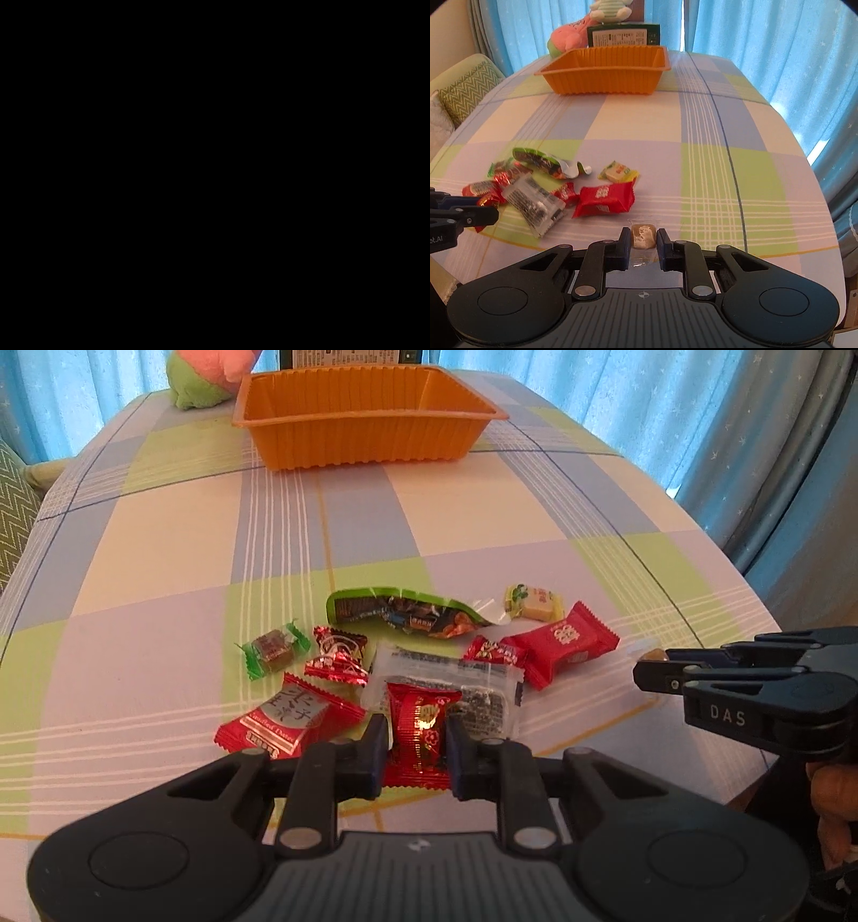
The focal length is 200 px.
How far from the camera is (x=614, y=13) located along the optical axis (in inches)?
15.65

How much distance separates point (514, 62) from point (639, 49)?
118.1cm

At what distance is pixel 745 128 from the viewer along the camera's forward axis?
0.32m

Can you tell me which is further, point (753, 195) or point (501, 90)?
point (501, 90)

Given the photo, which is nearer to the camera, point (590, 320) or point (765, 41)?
point (590, 320)

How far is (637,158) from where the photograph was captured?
266 mm

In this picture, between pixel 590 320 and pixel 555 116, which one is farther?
pixel 555 116

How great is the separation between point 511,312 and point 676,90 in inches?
17.43

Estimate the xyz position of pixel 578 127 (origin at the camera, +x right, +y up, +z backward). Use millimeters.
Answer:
(-108, 96, -311)

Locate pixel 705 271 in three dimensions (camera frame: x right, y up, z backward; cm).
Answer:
(2.3, -3.2, -6.8)

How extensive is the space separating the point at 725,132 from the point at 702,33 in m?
0.63

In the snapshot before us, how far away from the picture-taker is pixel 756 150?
28.1cm

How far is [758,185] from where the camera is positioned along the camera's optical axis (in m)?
0.24

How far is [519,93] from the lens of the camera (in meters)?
0.42

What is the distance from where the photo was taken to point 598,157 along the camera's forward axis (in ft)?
0.88

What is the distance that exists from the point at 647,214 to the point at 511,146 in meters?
0.26

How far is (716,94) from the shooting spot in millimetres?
391

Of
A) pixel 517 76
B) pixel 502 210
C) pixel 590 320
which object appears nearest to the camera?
pixel 590 320

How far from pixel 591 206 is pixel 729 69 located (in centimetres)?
60.5

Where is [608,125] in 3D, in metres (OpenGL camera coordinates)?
(-0.056, 0.096, -0.312)

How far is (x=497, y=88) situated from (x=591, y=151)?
1.686 feet

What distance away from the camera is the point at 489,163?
26.2cm

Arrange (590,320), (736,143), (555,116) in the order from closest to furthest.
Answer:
1. (590,320)
2. (736,143)
3. (555,116)
